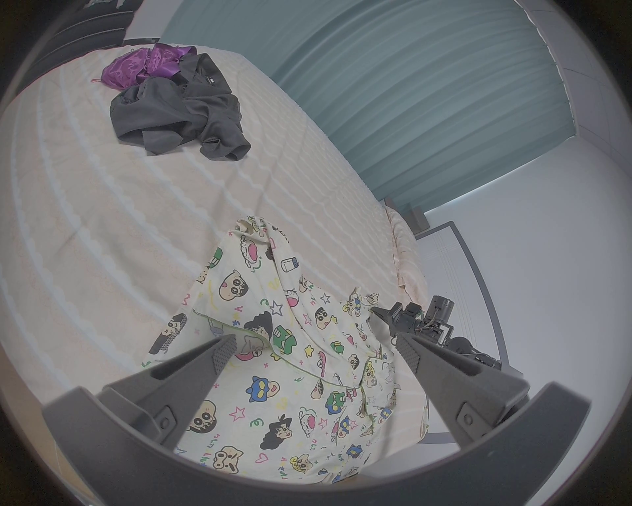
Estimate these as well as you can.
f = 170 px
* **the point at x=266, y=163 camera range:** 16 inches
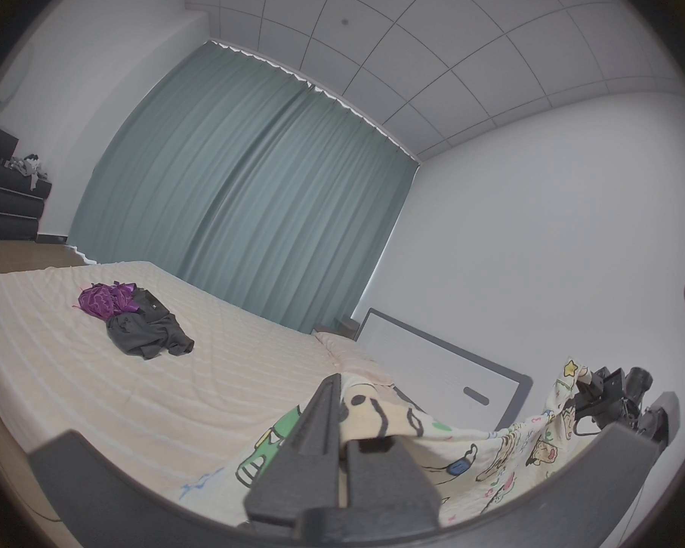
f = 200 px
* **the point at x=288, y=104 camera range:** 66 inches
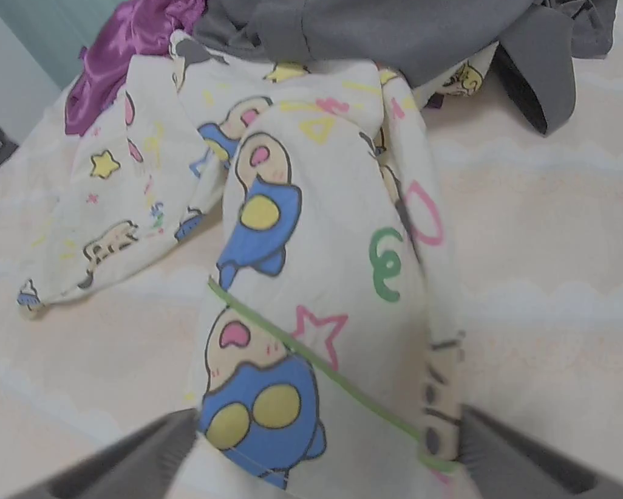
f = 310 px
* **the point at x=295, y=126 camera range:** 4 inches
